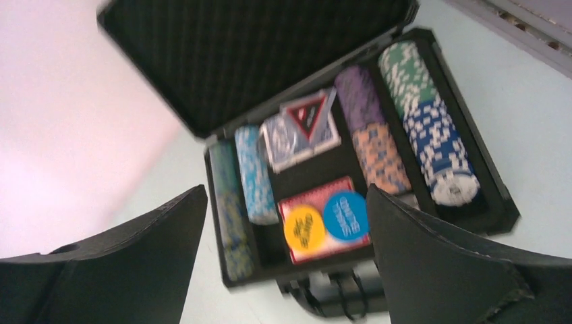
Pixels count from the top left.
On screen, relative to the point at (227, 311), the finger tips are higher.
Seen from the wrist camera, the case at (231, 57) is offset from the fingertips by 2.7 inches left.
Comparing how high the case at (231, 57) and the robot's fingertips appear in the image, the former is higher.
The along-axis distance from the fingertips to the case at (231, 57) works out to 10.0 inches.
